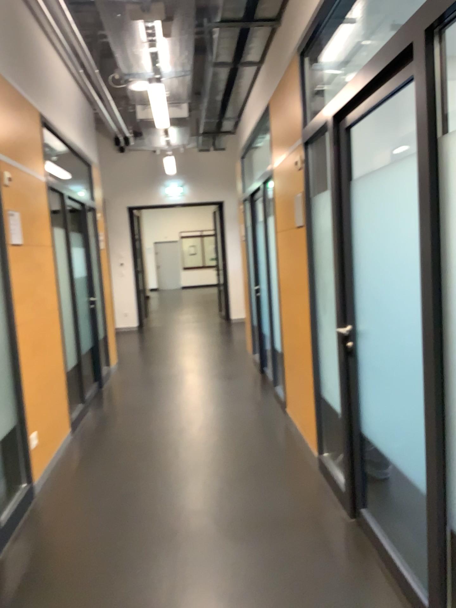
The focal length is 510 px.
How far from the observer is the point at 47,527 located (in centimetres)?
281

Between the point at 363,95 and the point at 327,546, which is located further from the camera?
the point at 327,546

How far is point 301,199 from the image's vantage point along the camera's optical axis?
10.4 feet

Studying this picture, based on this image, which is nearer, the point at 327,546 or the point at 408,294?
the point at 408,294

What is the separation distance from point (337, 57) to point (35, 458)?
11.1 ft

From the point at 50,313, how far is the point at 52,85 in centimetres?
201

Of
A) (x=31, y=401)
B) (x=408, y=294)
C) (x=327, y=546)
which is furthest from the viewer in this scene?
(x=31, y=401)

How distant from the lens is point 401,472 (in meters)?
2.03

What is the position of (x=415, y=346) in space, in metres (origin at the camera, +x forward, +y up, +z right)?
(1.80, -0.16, 0.66)

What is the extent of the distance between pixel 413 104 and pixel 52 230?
127 inches

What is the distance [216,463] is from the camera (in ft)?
11.4

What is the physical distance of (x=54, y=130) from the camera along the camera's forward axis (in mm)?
4465

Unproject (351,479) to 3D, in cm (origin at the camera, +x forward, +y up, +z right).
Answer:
(266, -93, 64)

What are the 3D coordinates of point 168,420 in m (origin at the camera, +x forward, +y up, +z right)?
(4.40, -1.02, -0.52)

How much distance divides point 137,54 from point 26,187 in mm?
2040

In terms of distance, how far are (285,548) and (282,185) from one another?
2132 mm

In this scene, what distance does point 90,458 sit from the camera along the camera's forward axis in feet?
12.1

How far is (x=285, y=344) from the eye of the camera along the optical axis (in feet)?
11.8

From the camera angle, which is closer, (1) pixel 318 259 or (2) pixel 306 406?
(1) pixel 318 259

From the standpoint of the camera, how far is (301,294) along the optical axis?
11.0ft

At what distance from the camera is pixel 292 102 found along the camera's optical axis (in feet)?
11.9

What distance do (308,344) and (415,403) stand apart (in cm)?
159

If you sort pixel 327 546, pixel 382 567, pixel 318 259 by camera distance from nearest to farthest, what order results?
pixel 382 567
pixel 327 546
pixel 318 259
